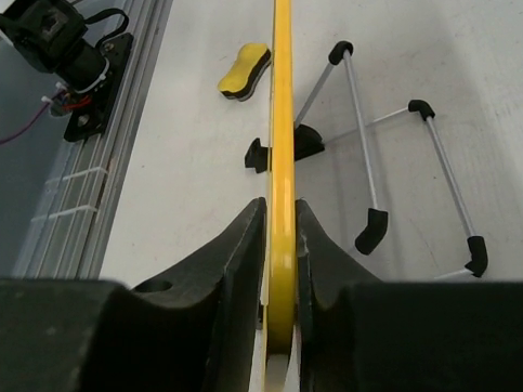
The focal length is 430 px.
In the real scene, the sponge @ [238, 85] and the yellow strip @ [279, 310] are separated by 38.7 cm, point to point.
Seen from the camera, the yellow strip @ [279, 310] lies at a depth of 10.3 cm.
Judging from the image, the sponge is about 7.6 cm long.
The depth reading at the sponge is 46.6 cm.
